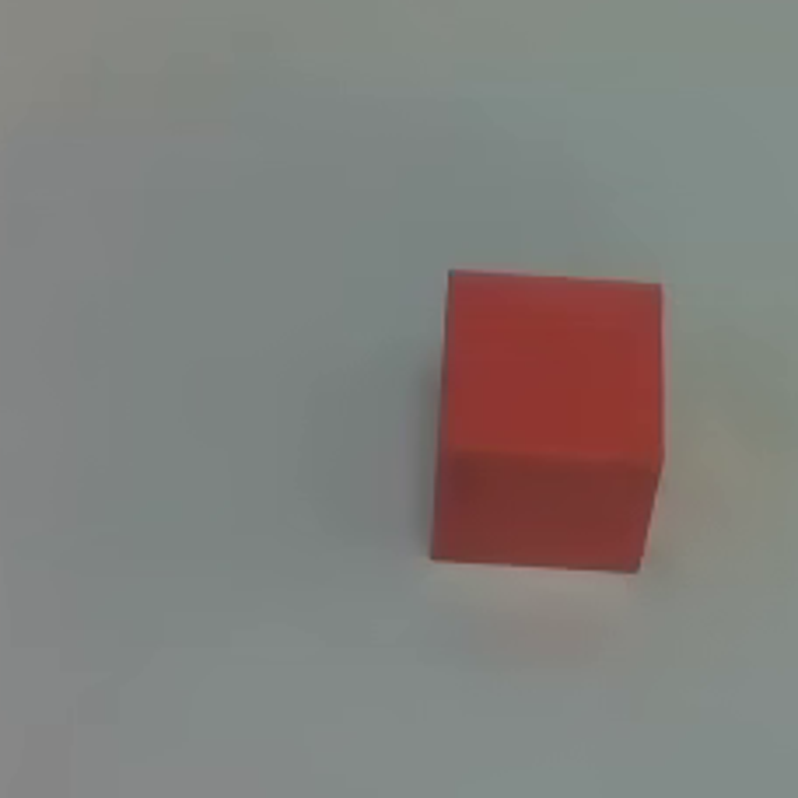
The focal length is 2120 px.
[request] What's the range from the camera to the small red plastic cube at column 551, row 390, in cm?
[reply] 38 cm
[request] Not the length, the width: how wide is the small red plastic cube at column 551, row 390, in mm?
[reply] 39 mm
